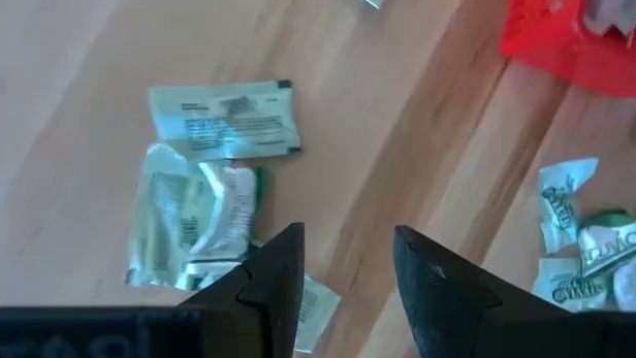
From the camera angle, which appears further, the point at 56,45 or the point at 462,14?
the point at 462,14

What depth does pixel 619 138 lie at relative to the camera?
0.694ft

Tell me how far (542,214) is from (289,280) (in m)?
0.187

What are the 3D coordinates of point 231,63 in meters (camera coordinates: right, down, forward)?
(-0.039, -0.053, 0.154)

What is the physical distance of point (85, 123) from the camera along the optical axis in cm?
14.1

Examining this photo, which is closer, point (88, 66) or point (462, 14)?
point (88, 66)

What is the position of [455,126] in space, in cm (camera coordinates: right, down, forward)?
(7.6, -2.9, 18.2)

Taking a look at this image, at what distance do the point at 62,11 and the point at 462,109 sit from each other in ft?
0.626

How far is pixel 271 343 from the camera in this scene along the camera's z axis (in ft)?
0.204

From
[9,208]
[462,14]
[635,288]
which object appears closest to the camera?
[9,208]

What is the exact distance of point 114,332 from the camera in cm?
3.6

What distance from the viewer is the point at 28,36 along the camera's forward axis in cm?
13.5

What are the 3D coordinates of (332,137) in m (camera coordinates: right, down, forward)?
(0.007, -0.020, 0.166)

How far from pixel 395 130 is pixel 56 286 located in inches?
6.72

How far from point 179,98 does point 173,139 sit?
1.8 centimetres

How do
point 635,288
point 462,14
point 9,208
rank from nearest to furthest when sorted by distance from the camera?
point 9,208 < point 462,14 < point 635,288

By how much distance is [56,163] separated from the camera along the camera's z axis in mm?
139

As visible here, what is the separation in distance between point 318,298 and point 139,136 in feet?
0.369

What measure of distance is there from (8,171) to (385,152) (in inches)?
6.47

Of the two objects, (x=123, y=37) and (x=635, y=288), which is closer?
(x=123, y=37)

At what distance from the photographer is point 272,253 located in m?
0.084

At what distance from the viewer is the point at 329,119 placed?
0.166 meters

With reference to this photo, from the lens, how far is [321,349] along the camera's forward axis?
0.171m
